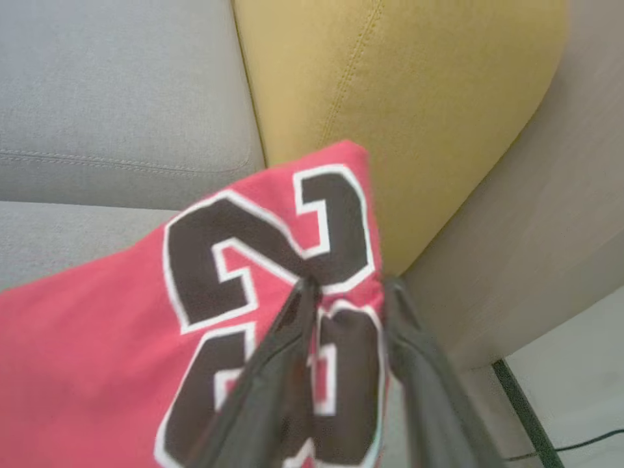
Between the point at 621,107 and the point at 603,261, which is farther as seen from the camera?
the point at 603,261

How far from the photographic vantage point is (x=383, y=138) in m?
0.385

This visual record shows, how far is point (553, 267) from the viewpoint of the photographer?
40.6cm

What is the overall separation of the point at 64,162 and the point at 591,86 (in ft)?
2.069

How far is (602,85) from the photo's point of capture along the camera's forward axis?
0.347m

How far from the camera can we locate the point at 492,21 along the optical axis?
0.311m

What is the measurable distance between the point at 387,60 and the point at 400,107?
50mm

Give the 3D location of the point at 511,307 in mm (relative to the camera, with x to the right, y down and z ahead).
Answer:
(315, 115, 469)

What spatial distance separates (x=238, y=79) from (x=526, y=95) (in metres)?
0.494

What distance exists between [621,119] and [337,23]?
33.9 cm

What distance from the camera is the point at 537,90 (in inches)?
14.35

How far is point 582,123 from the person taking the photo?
368 millimetres

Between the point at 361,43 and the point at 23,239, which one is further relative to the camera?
the point at 361,43

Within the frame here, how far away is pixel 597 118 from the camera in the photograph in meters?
0.353

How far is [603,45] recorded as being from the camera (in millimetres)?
344

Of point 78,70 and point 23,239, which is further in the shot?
point 78,70

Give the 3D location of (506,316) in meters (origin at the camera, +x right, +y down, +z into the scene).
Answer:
(0.320, 0.136, 0.488)

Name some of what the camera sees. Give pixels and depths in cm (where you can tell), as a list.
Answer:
- yellow cushion (396,84): 34.4 cm
- black number (264,246)
